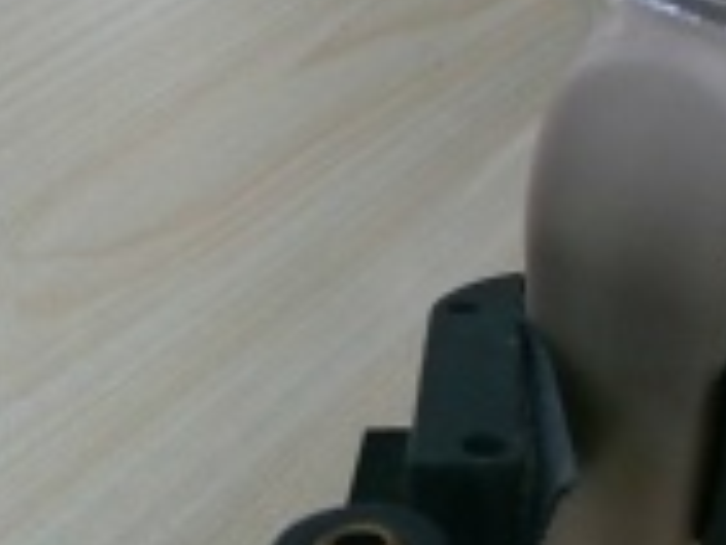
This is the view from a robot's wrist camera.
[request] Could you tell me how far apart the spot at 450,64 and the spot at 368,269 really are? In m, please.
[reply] Roughly 0.060 metres.
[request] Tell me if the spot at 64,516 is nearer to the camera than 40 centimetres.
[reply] Yes
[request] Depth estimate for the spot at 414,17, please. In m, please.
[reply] Approximately 0.244 metres.
